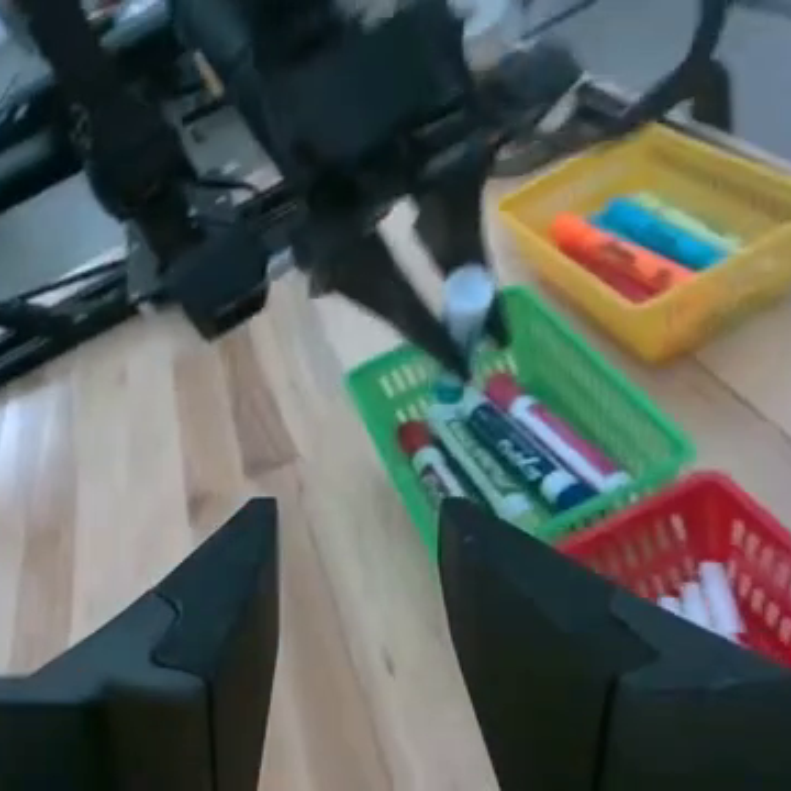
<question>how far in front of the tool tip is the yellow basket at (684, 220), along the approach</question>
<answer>The approach-axis offset between the TCP and the yellow basket at (684, 220) is 0.337 m.</answer>
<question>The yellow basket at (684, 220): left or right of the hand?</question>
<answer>To center on the yellow basket at (684, 220), the arm must translate right.</answer>
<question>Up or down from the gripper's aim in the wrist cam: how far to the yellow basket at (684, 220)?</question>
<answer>In the gripper's frame, the yellow basket at (684, 220) sits relative to its pointing line, up or down, at 0.006 m up.</answer>
